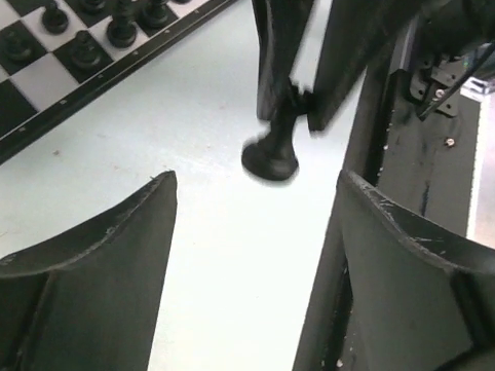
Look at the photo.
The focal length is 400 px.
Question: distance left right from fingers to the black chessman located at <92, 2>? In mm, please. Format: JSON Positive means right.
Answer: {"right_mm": -140}

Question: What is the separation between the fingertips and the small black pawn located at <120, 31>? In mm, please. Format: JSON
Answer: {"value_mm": 235}

